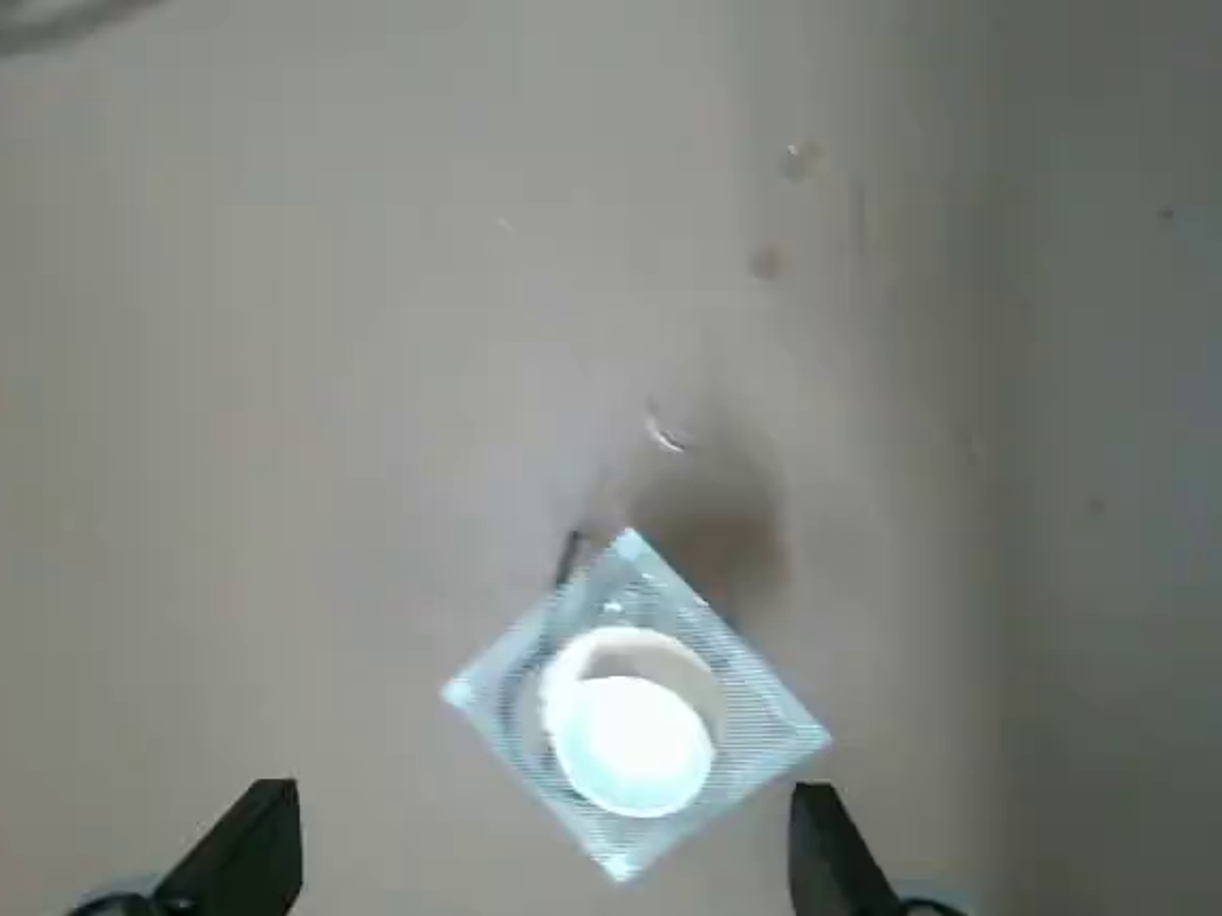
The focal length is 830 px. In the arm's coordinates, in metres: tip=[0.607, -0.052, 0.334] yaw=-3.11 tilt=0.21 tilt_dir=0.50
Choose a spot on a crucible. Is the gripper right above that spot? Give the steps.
Crucible: at (632, 737)
Where the gripper would land: (697, 489)
Offset right in the image ≈ -0.014 m
Offset up in the image ≈ -0.082 m
Image right, in the arm's axes = (cos(yaw), sin(yaw)) = (cos(-3.11), sin(-3.11)) = (-1.000, -0.032)
Image up, in the arm's axes = (-sin(yaw), cos(yaw)) = (0.032, -1.000)
Move = offset right × image right + offset up × image up = -0.014 × (-1.000, -0.032) + (-0.082) × (0.032, -1.000) = (0.011, 0.082) m
Goal = tip + move = (0.607, -0.052) + (0.011, 0.082) = (0.618, 0.030) m
Distance to move = √(0.011² + 0.082²) = 0.083 m
Lined up (within 0.02 m)? 0.083 ≥ 0.02, so no
